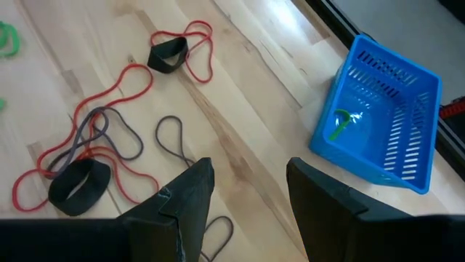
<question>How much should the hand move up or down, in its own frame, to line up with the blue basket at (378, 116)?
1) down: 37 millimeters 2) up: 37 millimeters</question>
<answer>1)</answer>
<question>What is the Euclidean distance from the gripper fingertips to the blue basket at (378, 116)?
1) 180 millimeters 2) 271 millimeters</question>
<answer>2)</answer>
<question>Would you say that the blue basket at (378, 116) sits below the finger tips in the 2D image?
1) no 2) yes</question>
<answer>1)</answer>
